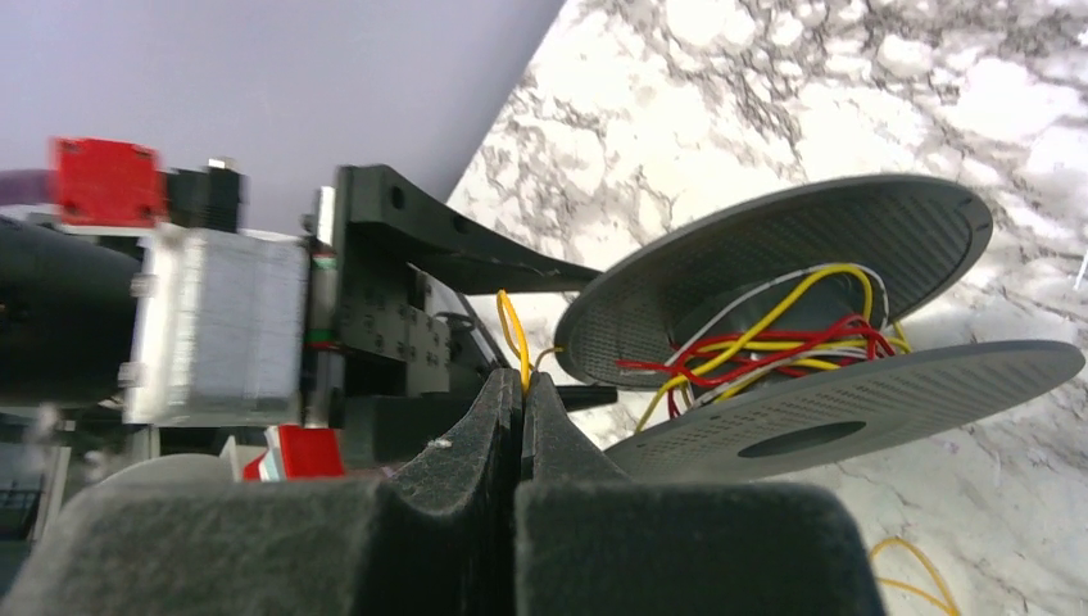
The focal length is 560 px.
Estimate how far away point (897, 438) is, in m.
0.24
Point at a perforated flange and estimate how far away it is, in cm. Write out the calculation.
Pixel: (905, 225)
Opposite edges: (556, 337), (988, 211)
Apparent span = √((988 − 556)² + (337 − 211)²) = 450 px
True span ≈ 17.3 cm
Distance from the camera = focal length × true span ÷ apparent span = 560 × 17.3 ÷ 450 = 21.5 cm
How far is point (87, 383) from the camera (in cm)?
16.8
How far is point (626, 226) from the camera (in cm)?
47.5
